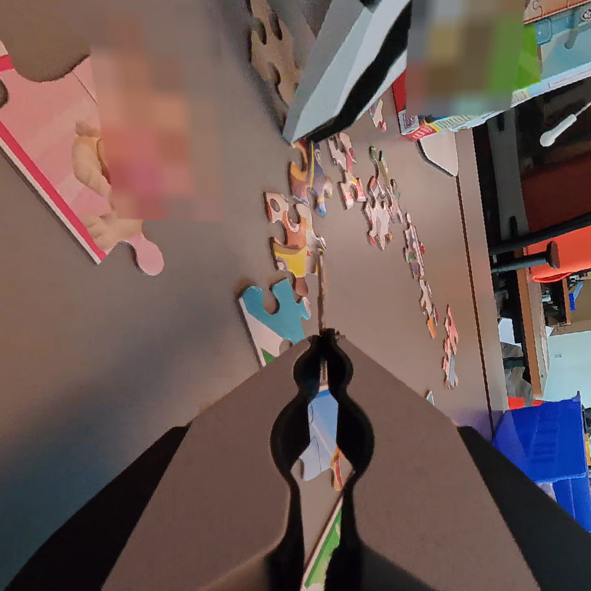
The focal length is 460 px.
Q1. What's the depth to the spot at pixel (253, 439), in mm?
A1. roughly 88 millimetres

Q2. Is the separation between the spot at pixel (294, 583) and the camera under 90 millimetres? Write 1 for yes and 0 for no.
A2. 0

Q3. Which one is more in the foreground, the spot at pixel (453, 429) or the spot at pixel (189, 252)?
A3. the spot at pixel (453, 429)

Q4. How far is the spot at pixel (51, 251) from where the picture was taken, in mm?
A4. roughly 122 millimetres

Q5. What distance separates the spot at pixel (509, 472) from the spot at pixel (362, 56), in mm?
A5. roughly 174 millimetres

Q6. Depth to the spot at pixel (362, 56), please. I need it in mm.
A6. roughly 201 millimetres

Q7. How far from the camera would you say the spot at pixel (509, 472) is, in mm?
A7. roughly 77 millimetres

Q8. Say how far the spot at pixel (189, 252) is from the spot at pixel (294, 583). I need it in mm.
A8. roughly 130 millimetres

